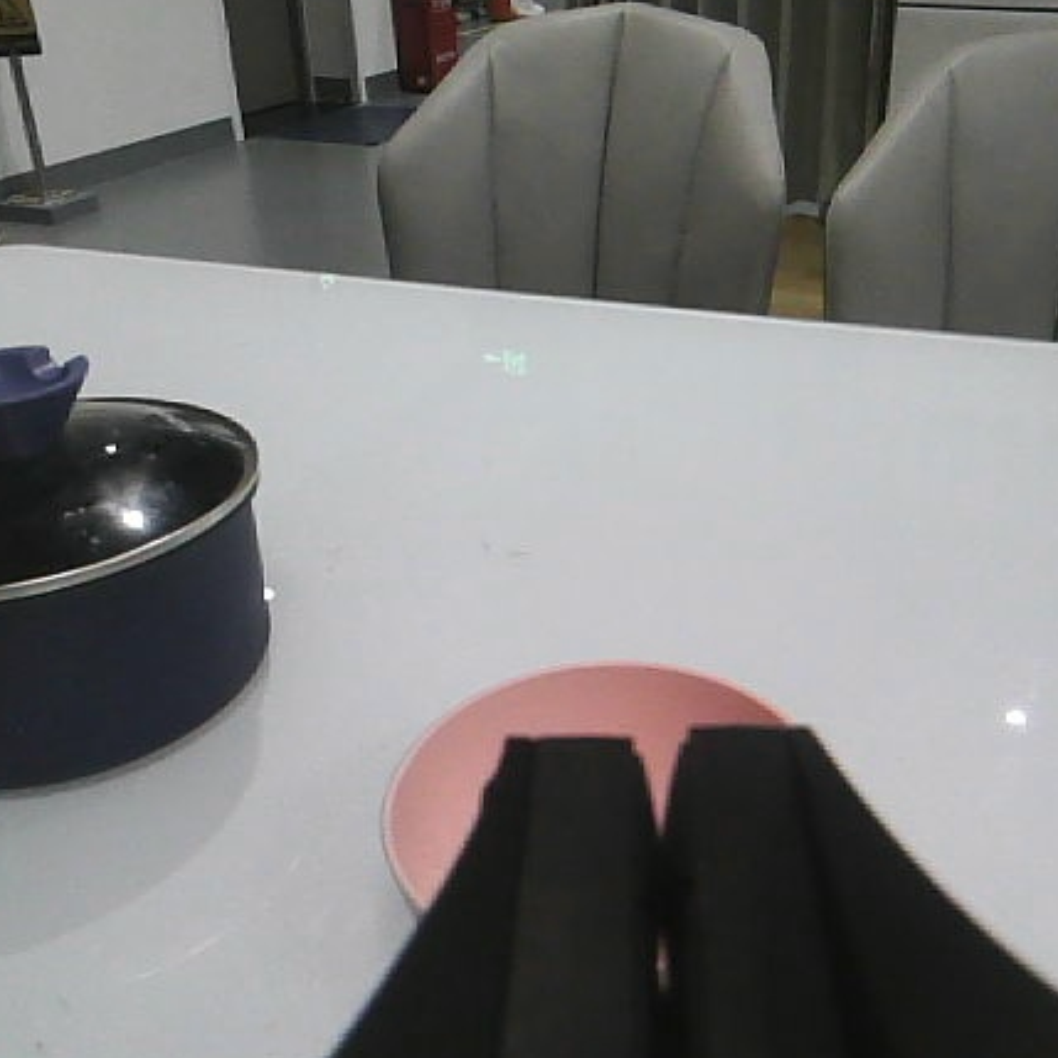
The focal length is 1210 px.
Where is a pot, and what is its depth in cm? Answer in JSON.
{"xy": [60, 593], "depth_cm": 41.1}
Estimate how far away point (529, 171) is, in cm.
143.4
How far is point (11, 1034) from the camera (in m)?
0.361
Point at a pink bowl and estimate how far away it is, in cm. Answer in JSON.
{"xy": [647, 704], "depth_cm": 42.4}
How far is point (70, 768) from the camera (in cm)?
44.8
